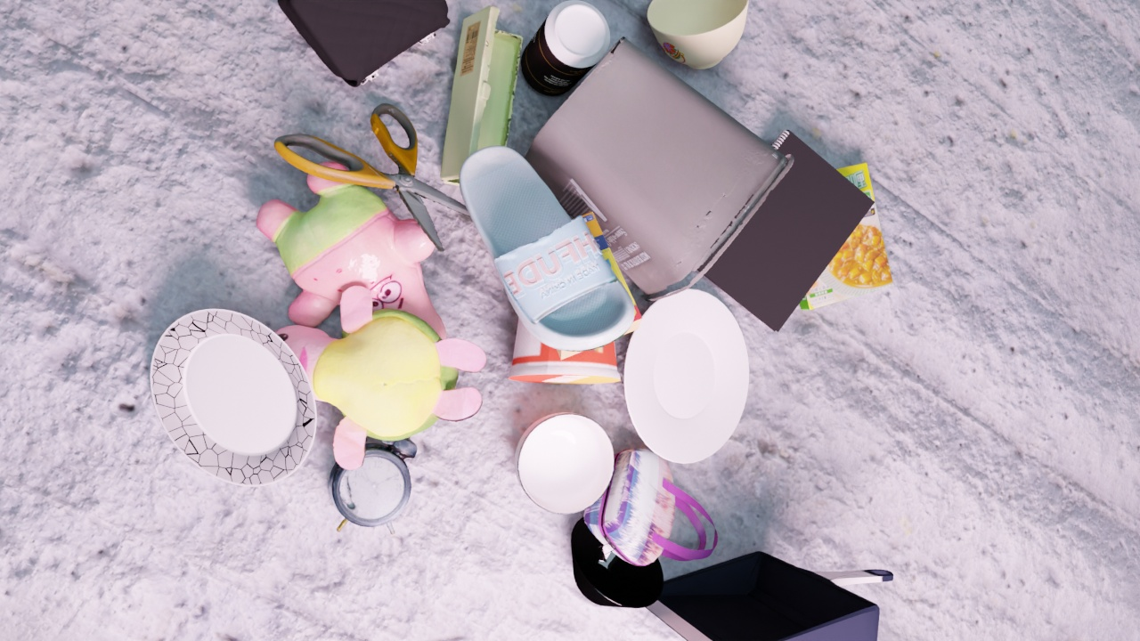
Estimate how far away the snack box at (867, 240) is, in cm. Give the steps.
Edge pixels: (845, 166), (845, 300)
Real size across the view ~ 17.4 cm
Apparent size = 300 - 166 = 134 px
Focal length ~ 820 px
Depth = focal length * real size / apparent size = 820 * 17.4 / 134 = 106.5 cm
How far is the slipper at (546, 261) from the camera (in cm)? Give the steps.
Edge pixels: (482, 150), (600, 347)
Real size across the view ~ 22.5 cm
Apparent size = sqrt((600 - 482)**2 + (347 - 150)**2) = 230 px
Depth = focal length * real size / apparent size = 820 * 22.5 / 230 = 80.2 cm
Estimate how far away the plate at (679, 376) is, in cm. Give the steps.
Edge pixels: (687, 289), (685, 463)
Real size across the view ~ 21.0 cm
Apparent size = sqrt((687 - 685)**2 + (463 - 289)**2) = 174 px
Depth = focal length * real size / apparent size = 820 * 21.0 / 174 = 99.0 cm
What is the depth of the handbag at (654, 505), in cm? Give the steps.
Edge pixels: (619, 453), (704, 558)
Real size across the view ~ 16.1 cm
Apparent size = sqrt((704 - 619)**2 + (558 - 453)**2) = 135 px
Depth = focal length * real size / apparent size = 820 * 16.1 / 135 = 97.8 cm
